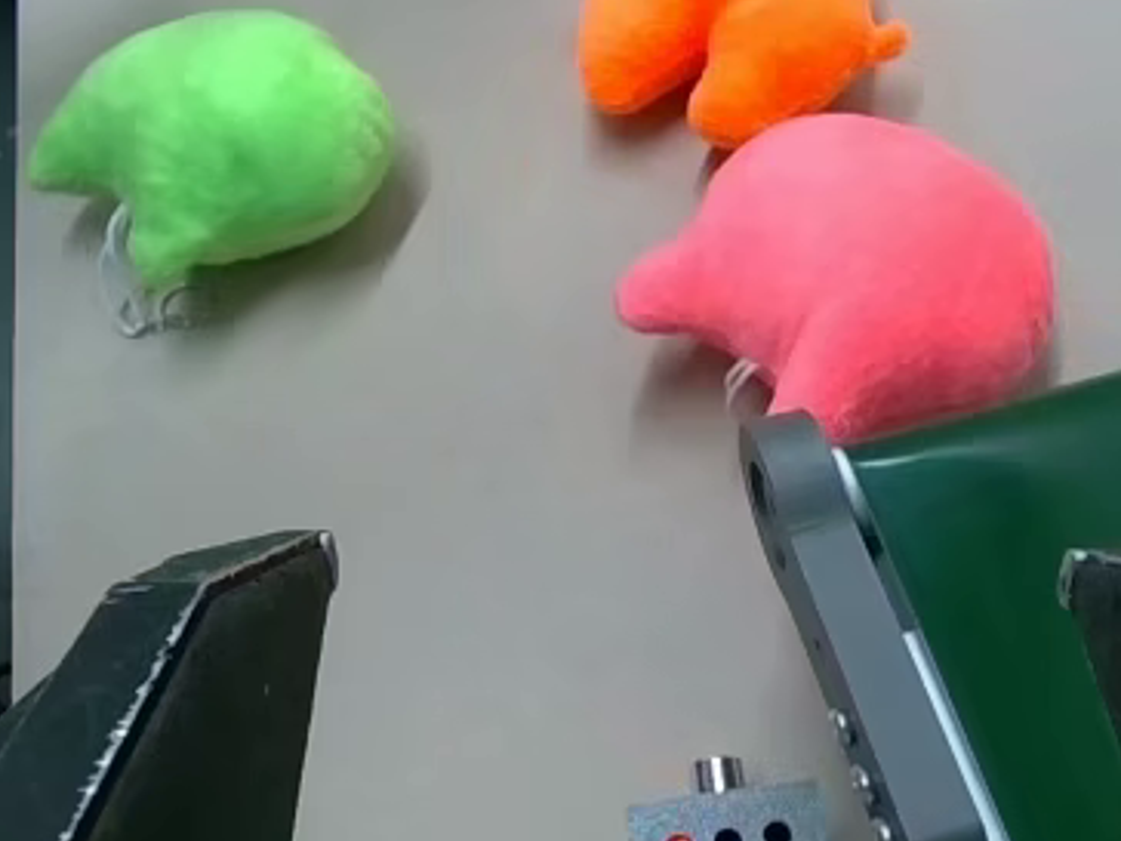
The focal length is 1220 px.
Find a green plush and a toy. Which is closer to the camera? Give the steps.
Green plush: at (241, 140), depth ≈ 32.6 cm
Toy: at (857, 263), depth ≈ 28.4 cm
Compare the depths: 28.4 < 32.6
Closer: toy
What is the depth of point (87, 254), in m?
0.370
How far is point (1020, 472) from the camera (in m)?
0.234
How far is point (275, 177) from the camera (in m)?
0.329
